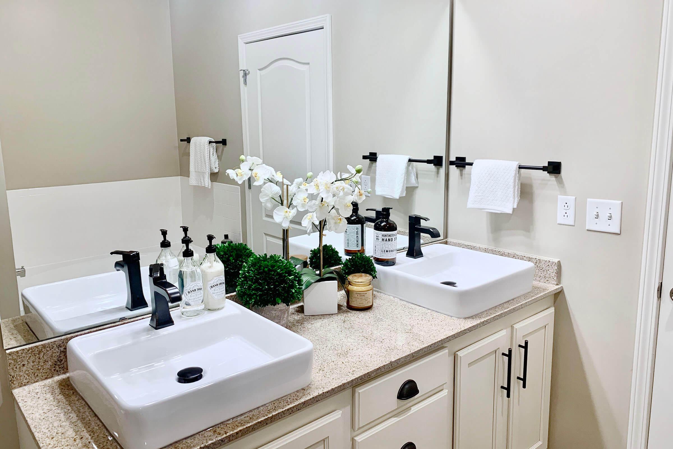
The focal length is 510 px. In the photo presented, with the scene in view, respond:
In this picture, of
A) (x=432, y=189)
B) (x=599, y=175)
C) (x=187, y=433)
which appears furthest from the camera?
(x=432, y=189)

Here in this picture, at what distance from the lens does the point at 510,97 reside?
6.70 ft

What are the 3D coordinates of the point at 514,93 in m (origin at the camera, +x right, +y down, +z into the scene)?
(0.71, -0.52, 2.03)

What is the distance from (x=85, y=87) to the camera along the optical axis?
4.21 feet

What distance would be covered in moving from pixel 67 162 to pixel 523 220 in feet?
5.43

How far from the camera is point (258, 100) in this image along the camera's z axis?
1637 millimetres

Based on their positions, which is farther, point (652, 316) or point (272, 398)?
point (652, 316)

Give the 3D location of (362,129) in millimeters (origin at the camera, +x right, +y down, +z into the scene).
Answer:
(102, -375, 2012)

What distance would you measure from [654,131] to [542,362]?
94cm

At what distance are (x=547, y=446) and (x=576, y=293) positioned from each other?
69 centimetres

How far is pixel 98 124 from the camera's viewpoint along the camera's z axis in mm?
1314

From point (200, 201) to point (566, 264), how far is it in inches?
55.1

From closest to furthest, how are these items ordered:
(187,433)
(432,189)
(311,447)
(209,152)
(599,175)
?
(187,433)
(311,447)
(209,152)
(599,175)
(432,189)

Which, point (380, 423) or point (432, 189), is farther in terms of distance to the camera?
point (432, 189)

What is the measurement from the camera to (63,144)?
1257mm

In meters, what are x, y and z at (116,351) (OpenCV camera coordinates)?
(-0.55, 0.32, 1.29)

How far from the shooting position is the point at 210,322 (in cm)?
144

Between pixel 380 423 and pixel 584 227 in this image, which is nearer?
pixel 380 423

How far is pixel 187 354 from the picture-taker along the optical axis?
4.59 feet

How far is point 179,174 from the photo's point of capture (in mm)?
1473

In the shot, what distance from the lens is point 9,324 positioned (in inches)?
51.4

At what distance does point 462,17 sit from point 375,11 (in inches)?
15.7

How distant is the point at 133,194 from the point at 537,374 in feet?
5.27
